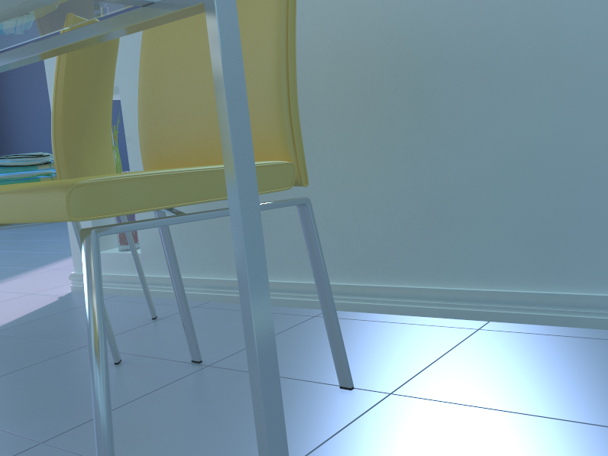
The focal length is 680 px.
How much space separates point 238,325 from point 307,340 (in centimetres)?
23

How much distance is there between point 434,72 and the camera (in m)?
1.37

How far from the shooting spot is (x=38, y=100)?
19.2 ft

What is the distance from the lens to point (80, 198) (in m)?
0.69

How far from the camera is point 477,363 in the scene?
114 centimetres

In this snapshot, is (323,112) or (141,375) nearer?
(141,375)

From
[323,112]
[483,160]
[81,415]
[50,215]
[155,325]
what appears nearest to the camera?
[50,215]

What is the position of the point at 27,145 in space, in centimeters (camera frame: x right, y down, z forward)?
(-252, -75, 607)

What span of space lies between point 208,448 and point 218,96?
50 centimetres

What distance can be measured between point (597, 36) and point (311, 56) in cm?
61

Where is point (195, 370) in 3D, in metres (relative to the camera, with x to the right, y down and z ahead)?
(-0.20, 0.26, 1.26)

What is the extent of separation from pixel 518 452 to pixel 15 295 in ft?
6.14

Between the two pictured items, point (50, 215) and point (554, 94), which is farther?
point (554, 94)

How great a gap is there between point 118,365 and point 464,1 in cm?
98

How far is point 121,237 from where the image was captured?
80.7 inches

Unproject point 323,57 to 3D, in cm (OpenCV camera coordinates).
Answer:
(4, -38, 151)

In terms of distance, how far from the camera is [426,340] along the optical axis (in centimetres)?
129

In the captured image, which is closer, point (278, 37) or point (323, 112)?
point (278, 37)

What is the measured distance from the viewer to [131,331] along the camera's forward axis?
1.59 meters

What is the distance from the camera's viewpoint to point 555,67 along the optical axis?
1230 mm

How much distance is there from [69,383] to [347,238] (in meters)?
0.67

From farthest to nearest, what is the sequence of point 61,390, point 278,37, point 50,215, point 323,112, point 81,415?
point 323,112 → point 61,390 → point 81,415 → point 278,37 → point 50,215

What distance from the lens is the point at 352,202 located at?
1529mm
